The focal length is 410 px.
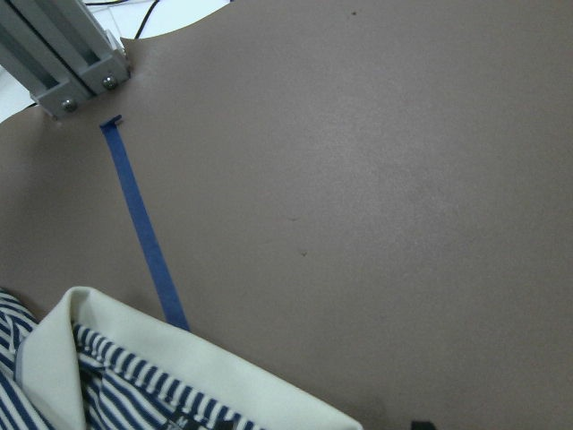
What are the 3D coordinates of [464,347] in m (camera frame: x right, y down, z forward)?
(0.077, 0.058, 0.180)

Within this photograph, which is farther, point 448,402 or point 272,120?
point 272,120

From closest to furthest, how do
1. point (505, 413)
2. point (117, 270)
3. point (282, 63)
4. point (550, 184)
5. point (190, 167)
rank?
point (505, 413) → point (550, 184) → point (117, 270) → point (190, 167) → point (282, 63)

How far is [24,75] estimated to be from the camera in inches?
10.79

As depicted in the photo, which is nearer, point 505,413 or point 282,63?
point 505,413

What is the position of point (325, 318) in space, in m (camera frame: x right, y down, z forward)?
(0.018, 0.051, 0.200)

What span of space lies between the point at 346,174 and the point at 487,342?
109 millimetres

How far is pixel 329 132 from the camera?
0.248 m

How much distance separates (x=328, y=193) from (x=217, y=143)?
0.272 ft

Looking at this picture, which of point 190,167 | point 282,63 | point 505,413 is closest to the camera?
point 505,413

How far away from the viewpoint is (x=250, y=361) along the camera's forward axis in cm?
19.9

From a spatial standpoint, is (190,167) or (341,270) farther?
(190,167)

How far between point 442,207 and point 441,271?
0.113 ft

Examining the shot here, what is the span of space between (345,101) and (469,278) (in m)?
0.127

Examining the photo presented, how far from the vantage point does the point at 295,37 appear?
11.44 inches

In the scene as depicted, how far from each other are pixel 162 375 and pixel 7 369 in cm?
8.4

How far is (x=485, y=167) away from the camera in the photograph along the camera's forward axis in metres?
0.214

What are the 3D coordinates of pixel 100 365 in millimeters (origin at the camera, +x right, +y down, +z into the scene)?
(-90, 74, 200)

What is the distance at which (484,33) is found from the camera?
0.253 m

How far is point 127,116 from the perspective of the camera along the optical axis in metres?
0.294

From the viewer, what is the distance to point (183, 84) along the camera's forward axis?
0.970 feet

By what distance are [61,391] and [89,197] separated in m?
0.123

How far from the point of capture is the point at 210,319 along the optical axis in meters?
0.213
